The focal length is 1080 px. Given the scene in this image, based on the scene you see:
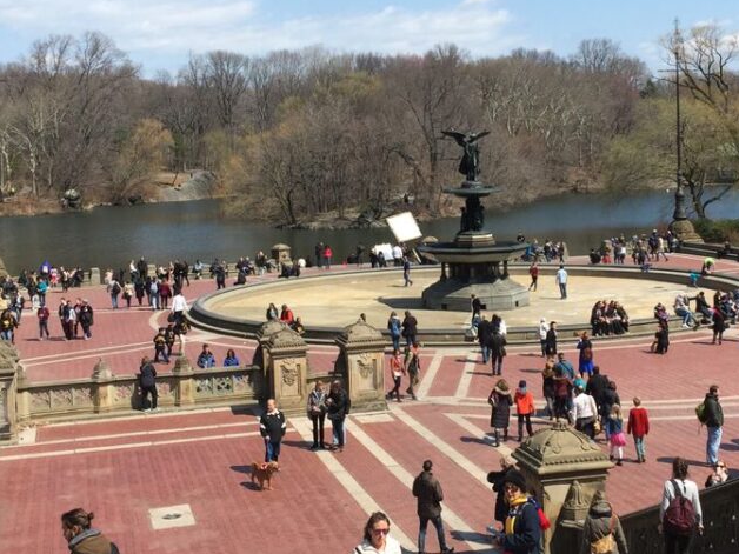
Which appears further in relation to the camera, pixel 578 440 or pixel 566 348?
pixel 566 348

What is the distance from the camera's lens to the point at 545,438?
35.7 ft

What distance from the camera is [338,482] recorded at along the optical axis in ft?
53.6

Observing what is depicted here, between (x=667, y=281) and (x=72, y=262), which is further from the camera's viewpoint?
(x=72, y=262)

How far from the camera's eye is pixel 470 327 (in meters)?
28.0

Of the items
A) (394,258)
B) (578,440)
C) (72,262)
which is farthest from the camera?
(72,262)

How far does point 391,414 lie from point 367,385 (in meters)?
0.73

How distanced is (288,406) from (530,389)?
18.3 ft

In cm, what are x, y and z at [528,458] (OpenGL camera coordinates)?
(160, -181, -1095)

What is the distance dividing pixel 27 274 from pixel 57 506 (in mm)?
29354

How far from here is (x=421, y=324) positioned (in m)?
29.9

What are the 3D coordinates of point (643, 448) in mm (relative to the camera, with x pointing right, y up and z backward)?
(4300, -2687, -17057)

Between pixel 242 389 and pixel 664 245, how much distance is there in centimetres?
3297

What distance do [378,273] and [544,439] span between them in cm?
3266

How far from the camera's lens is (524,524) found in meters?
7.42

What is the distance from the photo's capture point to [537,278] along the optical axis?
38.1m

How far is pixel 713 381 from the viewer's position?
2318cm

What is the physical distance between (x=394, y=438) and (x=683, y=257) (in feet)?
104

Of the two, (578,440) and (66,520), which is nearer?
(66,520)

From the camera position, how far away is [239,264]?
42407 mm

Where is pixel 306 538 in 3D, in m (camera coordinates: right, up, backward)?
(-0.78, -3.27, -13.89)

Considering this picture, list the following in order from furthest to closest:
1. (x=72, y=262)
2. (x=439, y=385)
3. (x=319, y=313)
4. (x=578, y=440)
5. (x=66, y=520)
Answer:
1. (x=72, y=262)
2. (x=319, y=313)
3. (x=439, y=385)
4. (x=578, y=440)
5. (x=66, y=520)

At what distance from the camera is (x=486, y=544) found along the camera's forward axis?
13498mm
